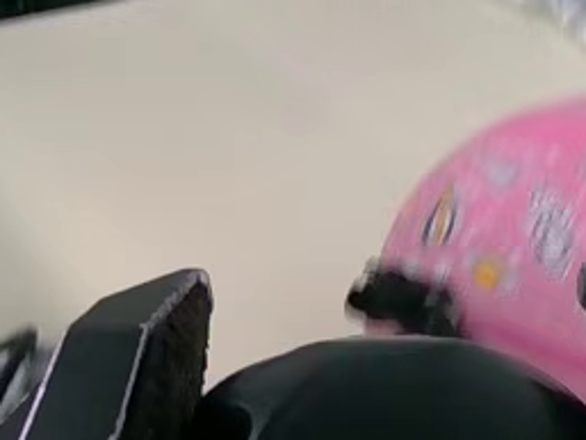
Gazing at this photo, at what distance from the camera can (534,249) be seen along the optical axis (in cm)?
26.3

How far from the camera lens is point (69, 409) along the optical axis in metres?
0.068

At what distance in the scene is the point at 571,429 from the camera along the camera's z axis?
80 mm

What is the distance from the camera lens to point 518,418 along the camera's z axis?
7.8 cm

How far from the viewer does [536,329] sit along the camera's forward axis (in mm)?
255

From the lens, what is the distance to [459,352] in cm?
8.6

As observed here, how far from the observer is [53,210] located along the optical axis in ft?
1.757

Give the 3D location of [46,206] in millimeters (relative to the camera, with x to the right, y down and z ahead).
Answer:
(-147, -8, 538)

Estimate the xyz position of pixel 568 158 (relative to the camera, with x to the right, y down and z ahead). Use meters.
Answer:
(0.086, -0.019, 0.277)

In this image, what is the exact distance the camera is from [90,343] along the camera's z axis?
0.075 meters

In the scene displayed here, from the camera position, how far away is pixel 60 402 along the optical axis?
6.9cm
